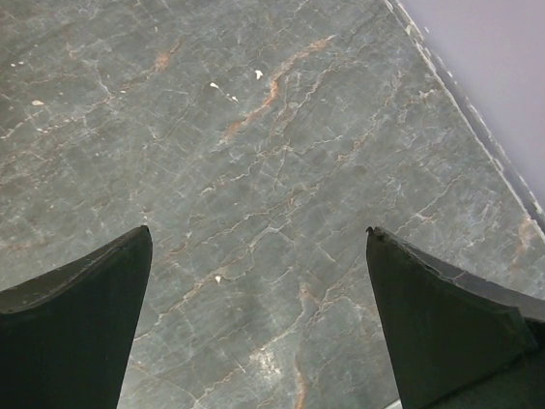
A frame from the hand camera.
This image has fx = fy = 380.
**Question:** Which one's nearer, the spot at pixel (489, 378) or the spot at pixel (178, 329)?
**Answer:** The spot at pixel (489, 378).

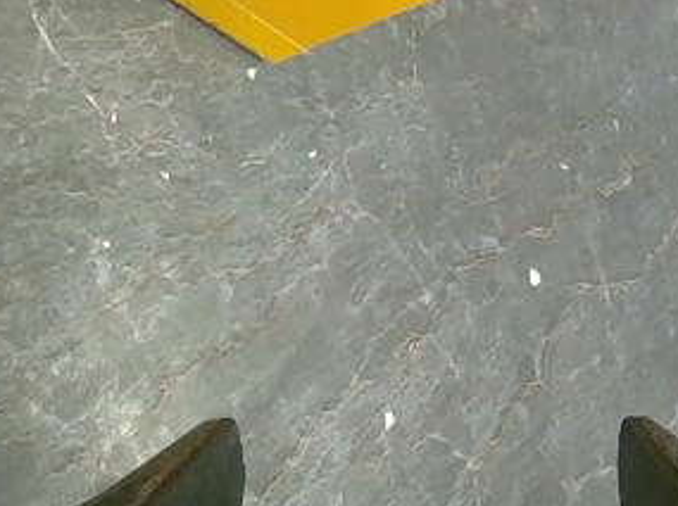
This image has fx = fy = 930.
**Question:** Which one's nearer, the spot at pixel (531, 490) or the spot at pixel (653, 191)?
**Answer:** The spot at pixel (531, 490).

